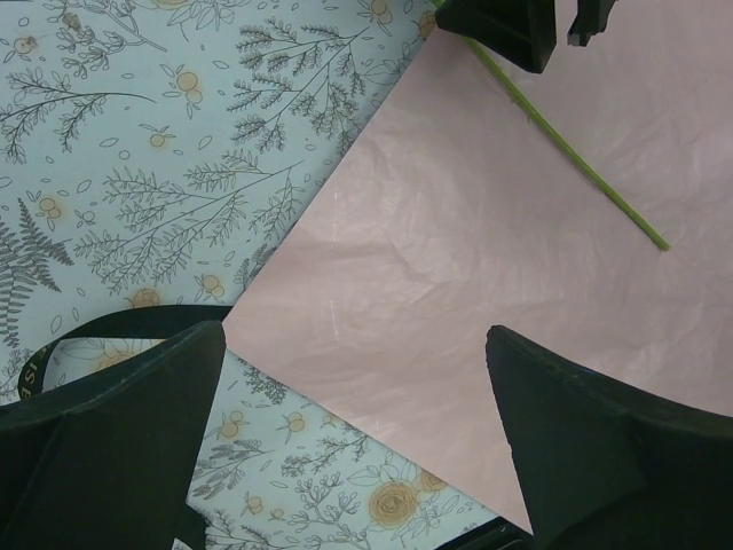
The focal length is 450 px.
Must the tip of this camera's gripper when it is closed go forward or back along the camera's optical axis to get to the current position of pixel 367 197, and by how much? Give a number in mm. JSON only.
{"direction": "forward", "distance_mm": 162}

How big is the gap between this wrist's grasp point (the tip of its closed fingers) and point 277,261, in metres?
0.158

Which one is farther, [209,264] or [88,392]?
[209,264]

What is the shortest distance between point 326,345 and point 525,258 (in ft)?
0.546

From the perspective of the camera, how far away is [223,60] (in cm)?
28.9

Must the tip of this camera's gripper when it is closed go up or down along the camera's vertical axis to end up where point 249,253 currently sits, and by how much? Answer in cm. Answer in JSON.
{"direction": "up", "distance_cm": 3.5}

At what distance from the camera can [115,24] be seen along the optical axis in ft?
0.900

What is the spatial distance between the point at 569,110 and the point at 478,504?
0.323 metres

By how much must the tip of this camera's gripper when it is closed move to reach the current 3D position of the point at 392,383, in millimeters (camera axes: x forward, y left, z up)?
(184, -27, -59)

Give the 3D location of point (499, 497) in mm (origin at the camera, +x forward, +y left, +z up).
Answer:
(369, -118, -181)

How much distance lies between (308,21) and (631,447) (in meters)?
0.310

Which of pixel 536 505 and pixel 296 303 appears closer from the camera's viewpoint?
pixel 536 505

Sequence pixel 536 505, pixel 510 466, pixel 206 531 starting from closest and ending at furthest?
pixel 536 505 < pixel 206 531 < pixel 510 466

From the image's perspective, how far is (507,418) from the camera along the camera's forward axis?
0.128 meters

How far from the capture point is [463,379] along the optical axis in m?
0.349

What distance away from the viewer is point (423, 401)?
343 mm

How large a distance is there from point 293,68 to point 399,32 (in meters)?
0.078

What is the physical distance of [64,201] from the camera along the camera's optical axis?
0.918 feet

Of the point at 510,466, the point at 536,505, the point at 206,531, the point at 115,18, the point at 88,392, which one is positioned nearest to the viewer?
the point at 88,392

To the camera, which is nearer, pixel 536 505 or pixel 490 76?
pixel 536 505

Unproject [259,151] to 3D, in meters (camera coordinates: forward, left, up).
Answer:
(0.300, 0.066, 0.085)

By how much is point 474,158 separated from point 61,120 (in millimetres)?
276

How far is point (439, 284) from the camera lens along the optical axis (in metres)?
0.333

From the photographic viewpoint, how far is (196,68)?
286 millimetres

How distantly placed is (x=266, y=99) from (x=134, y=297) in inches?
6.20

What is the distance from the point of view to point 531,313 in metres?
0.355

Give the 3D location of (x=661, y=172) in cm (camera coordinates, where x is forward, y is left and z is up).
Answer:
(36.5, -25.0, 8.8)
